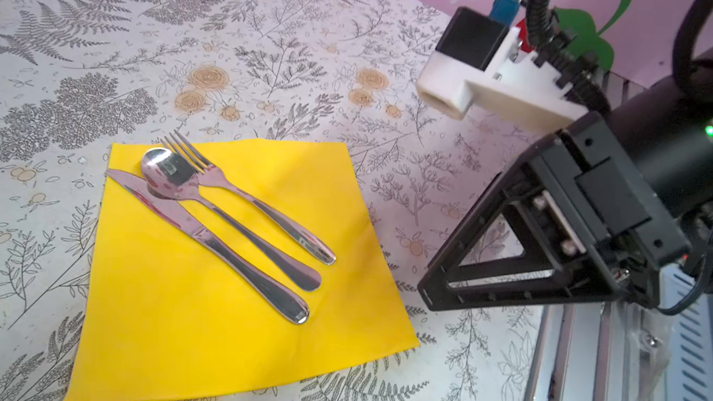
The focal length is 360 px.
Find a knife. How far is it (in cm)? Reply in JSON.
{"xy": [291, 306], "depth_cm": 24.4}
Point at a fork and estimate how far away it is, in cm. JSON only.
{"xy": [213, 177], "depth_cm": 29.5}
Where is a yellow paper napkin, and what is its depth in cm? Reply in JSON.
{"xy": [184, 335], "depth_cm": 22.3}
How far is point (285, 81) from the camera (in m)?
0.389
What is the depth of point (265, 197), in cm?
29.2
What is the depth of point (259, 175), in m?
0.305
